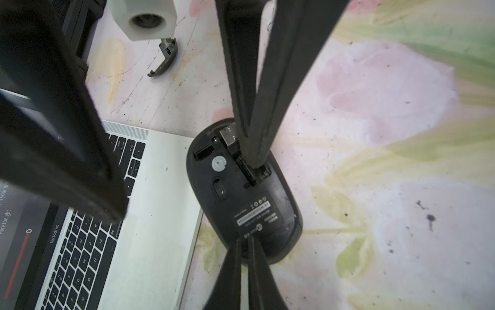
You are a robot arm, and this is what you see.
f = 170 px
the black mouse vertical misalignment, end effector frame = 1.4 cm up.
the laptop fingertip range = 23.6 cm.
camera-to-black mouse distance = 10.9 cm.
